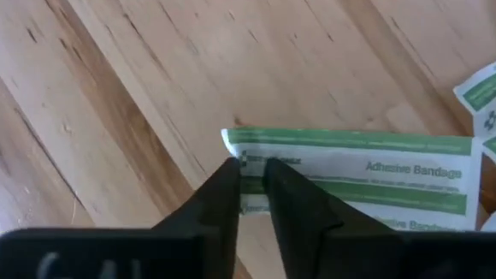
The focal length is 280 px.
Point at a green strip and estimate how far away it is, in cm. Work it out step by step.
Location: (444, 145)
Opposite edges: (227, 133), (471, 146)
Apparent size = √((471 − 227)² + (146 − 133)²) = 244 px
Physical size ≈ 8.5 cm
Depth = focal length × physical size ÷ apparent size = 280 × 8.5 ÷ 244 = 9.8 cm
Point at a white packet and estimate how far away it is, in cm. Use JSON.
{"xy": [404, 176], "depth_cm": 9.7}
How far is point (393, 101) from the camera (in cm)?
10.0
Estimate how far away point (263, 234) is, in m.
0.108
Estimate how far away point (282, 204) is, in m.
0.085
